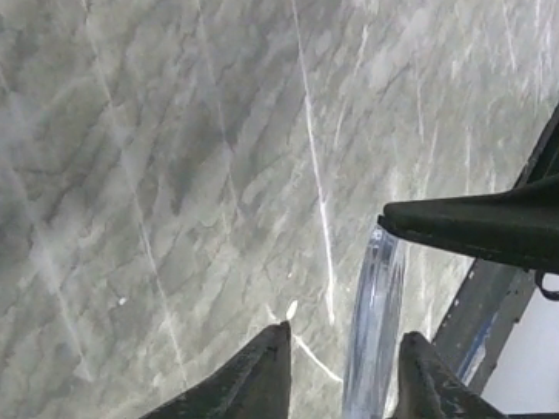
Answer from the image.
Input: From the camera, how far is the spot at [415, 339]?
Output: The depth is 5 inches.
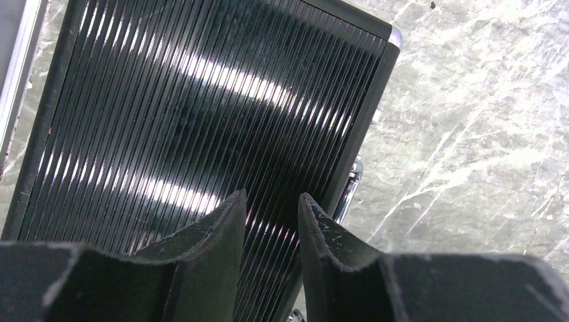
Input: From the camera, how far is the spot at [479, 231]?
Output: The depth is 12 inches.
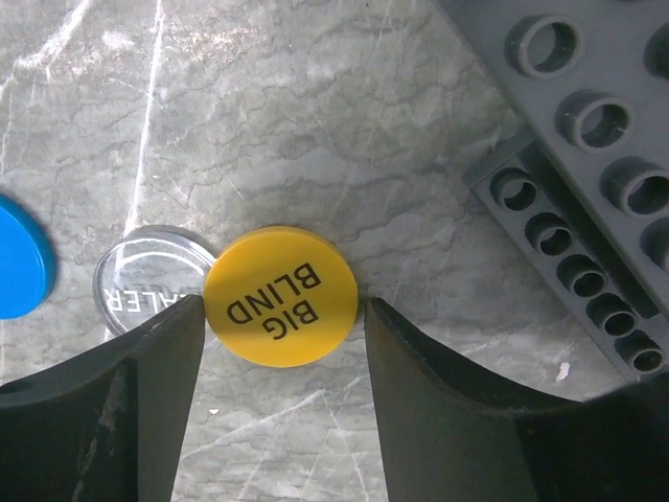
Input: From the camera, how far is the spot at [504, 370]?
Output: The depth is 6 inches.
